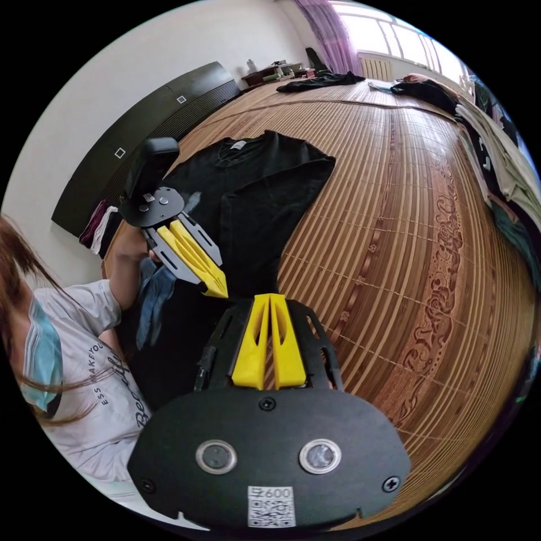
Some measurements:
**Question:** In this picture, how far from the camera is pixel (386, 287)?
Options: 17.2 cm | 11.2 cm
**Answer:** 17.2 cm

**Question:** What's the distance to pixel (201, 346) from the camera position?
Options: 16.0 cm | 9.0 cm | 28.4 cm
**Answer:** 28.4 cm

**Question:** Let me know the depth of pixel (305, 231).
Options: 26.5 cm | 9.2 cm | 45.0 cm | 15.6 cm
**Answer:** 26.5 cm

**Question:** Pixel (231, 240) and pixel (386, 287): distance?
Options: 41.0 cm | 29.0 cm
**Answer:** 29.0 cm

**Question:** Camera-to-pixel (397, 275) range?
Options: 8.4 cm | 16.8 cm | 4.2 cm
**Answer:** 16.8 cm

